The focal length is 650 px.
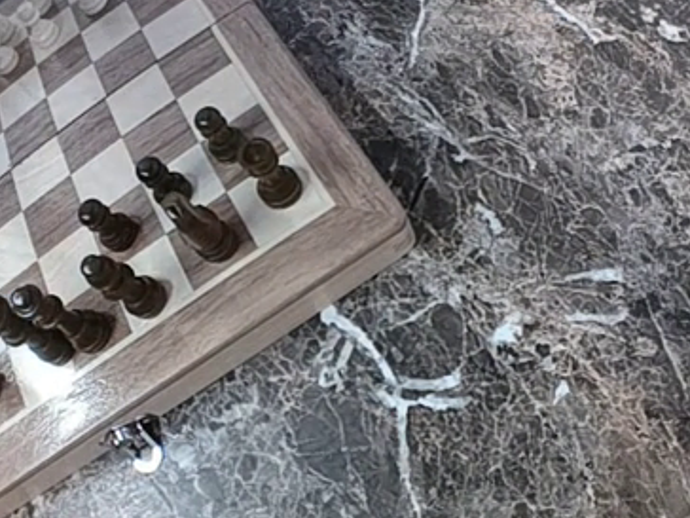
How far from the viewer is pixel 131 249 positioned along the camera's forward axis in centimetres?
26.3

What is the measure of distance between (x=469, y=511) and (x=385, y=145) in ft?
0.509

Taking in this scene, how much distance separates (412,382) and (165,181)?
0.409 feet

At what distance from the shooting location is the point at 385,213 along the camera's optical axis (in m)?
0.240

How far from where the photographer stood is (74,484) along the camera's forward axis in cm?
25.9

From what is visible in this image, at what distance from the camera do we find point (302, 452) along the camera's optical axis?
0.242 metres

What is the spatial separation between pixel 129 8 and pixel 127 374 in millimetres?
195

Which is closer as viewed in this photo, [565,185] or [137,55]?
[565,185]

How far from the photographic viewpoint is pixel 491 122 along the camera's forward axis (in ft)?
0.892

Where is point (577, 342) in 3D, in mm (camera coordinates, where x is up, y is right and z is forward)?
(-32, 86, 231)

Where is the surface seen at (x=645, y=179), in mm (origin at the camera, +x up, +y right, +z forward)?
(32, 123, 246)

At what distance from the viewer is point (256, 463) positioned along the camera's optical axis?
0.244 meters

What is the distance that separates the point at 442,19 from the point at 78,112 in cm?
18.4

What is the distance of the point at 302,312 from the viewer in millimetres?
250

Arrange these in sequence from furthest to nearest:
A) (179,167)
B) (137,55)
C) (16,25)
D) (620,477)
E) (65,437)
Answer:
(16,25) > (137,55) > (179,167) > (65,437) > (620,477)

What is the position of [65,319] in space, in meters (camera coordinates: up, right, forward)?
(-0.023, -0.106, 0.231)

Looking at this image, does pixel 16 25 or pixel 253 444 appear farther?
pixel 16 25

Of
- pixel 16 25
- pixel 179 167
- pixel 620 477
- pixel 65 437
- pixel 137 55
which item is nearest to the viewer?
pixel 620 477

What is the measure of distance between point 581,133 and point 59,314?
22.0cm

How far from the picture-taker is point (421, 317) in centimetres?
24.9

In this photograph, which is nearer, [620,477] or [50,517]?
[620,477]

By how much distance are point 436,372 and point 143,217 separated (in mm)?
137

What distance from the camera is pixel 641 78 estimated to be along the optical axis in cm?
26.2
